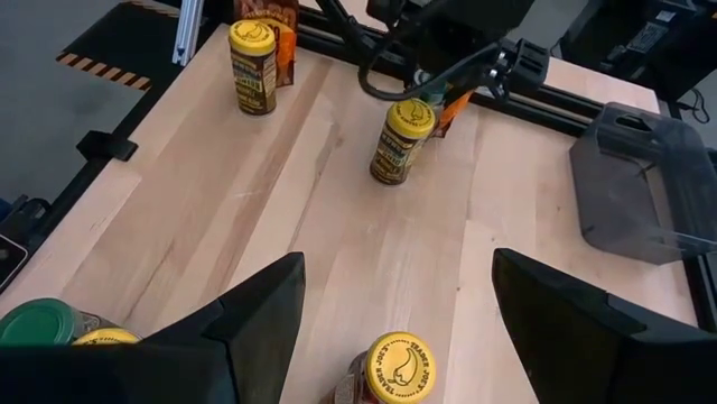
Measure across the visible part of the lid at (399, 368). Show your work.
Real size ≈ 4.8 cm
Opposite edges: (366, 368), (435, 368)
Size in the image = 435 - 366 = 69 px
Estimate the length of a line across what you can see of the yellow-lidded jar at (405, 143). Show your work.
Real size ≈ 4.6 cm
Opposite edges: (383, 132), (420, 150)
Size in the image = √((420 - 383)² + (150 - 132)²) = 41 px
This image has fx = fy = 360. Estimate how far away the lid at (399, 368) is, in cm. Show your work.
Distance from the camera = focal length × real size / size in the image = 360 × 4.8 / 69 = 25.0 cm
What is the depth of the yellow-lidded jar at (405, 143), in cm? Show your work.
Distance from the camera = focal length × real size / size in the image = 360 × 4.6 / 41 = 40.4 cm
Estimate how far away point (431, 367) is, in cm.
25.3
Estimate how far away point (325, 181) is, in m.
0.445
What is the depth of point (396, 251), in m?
0.413
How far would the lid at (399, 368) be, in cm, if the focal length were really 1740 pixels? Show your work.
Distance from the camera = focal length × real size / size in the image = 1740 × 4.8 / 69 = 121.0 cm
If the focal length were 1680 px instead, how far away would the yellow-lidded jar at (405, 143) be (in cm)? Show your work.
Distance from the camera = focal length × real size / size in the image = 1680 × 4.6 / 41 = 188.5 cm
